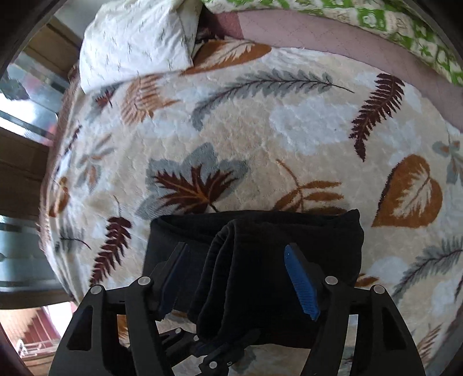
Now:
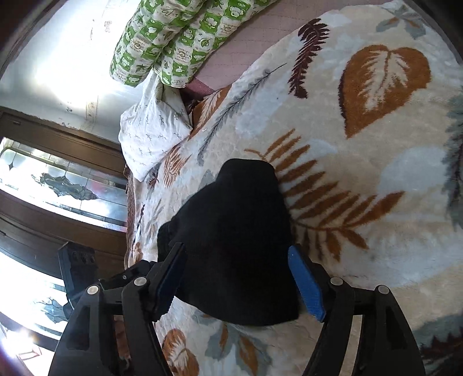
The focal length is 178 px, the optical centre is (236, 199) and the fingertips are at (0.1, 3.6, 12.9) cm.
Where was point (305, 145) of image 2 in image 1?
[343, 208]
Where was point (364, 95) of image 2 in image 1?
[399, 203]
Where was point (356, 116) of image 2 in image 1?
[385, 212]
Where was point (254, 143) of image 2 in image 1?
[293, 161]
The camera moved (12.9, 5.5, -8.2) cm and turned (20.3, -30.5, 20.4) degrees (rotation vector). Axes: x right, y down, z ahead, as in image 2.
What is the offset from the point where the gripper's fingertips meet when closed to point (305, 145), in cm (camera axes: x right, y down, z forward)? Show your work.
In image 1: (343, 208)
Lens distortion: too large to triangulate
Estimated depth: about 17.0 cm
Right of the camera: about 7.2 cm
Down from the camera: about -5.6 cm
Offset = (right, down, depth) - fingertips = (7.2, -5.6, 17.0) - (0.1, 3.6, 12.9) = (7.1, -9.2, 4.1) cm
Is that point where the fingertips would close? no
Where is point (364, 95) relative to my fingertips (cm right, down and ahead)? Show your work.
In image 1: (399, 203)
Lens distortion: too large to triangulate
Estimated depth: about 12.0 cm
Right of the camera: about 12.8 cm
Down from the camera: about -10.4 cm
Offset = (right, down, depth) - fingertips = (12.8, -10.4, 12.0) - (0.1, 3.6, 12.9) = (12.7, -14.0, -0.9) cm
Is that point where the fingertips would close? no
